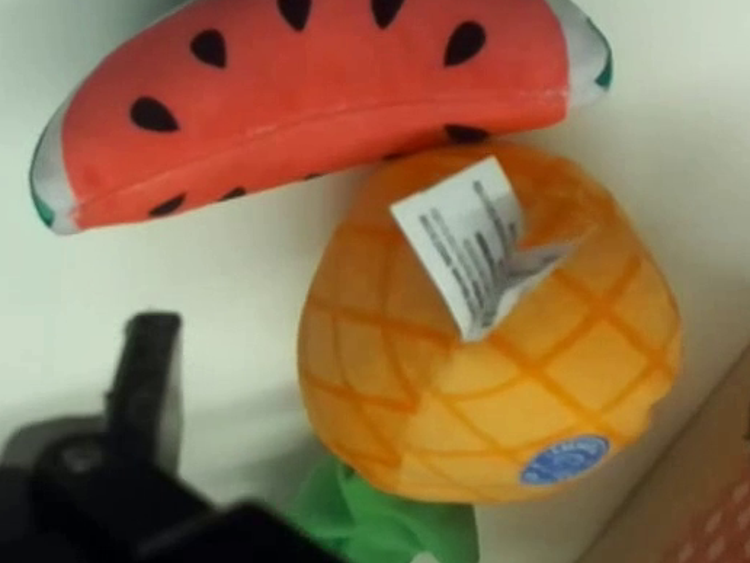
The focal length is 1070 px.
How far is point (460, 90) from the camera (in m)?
0.24
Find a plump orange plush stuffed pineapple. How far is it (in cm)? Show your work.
Pixel: (462, 419)
Edges: (299, 337), (676, 310)
Apparent span = √((676 − 299)² + (337 − 310)²) = 378 px
Real span ≈ 8.4 cm
Distance from the camera = focal length × real span ÷ apparent span = 1070 × 8.4 ÷ 378 = 23.8 cm
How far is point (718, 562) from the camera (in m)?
0.24
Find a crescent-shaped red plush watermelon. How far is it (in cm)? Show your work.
Pixel: (385, 48)
Edges: (45, 129), (573, 5)
Apparent span = √((573 − 45)² + (129 − 5)²) = 542 px
Real span ≈ 12.2 cm
Distance from the camera = focal length × real span ÷ apparent span = 1070 × 12.2 ÷ 542 = 24.1 cm
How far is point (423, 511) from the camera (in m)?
0.29
